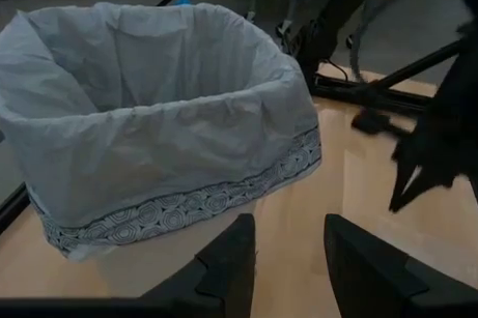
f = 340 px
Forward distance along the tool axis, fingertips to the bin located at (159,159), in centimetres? 13.3 cm
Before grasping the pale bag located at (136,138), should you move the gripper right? no
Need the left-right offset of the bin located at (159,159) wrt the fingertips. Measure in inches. left by 3.3 in
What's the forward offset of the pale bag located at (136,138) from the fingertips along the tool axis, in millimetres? 121 mm
